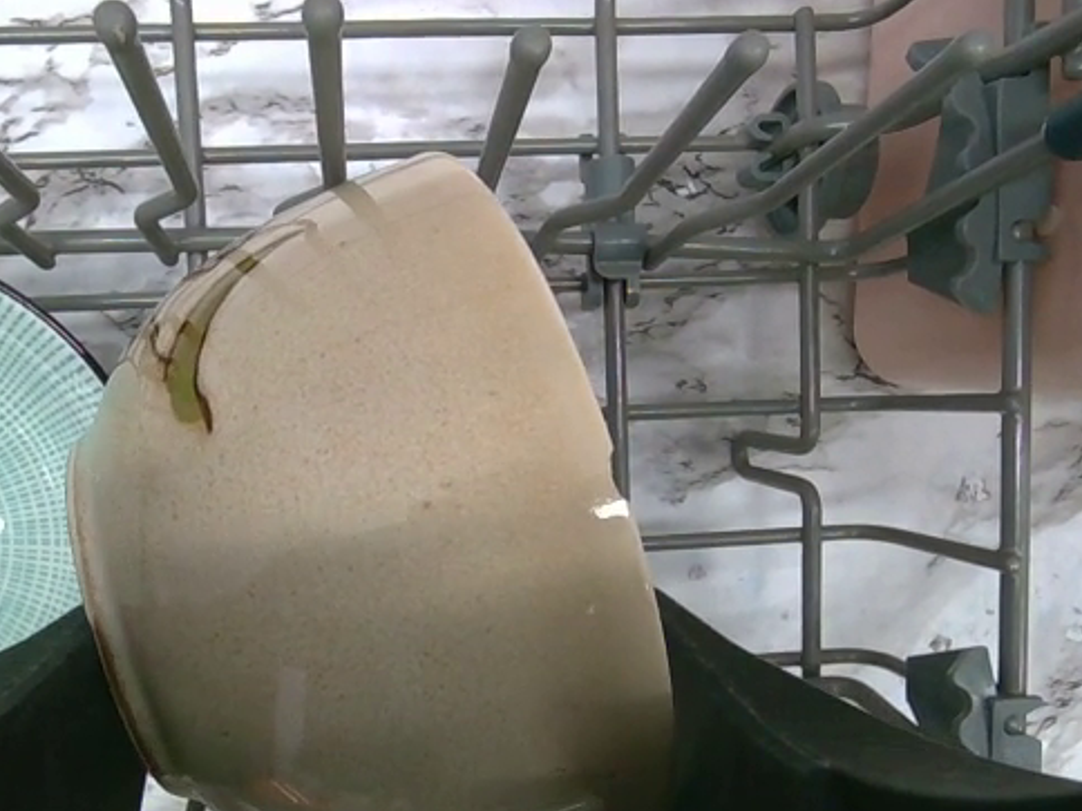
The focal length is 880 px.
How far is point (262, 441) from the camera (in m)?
0.101
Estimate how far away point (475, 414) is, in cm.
9.9
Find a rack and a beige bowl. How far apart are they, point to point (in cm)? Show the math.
Rack: at (814, 137), depth ≈ 18.8 cm
Beige bowl: at (363, 568), depth ≈ 9.9 cm
Gap in the image plane ≈ 12.4 cm
Depth gap = 18.8 - 9.9 = 8.9 cm
Total distance = √(gap in the image plane² + depth gap²) = √(12.4² + 8.9²) = 15.3 cm
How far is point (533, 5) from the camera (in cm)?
22.4
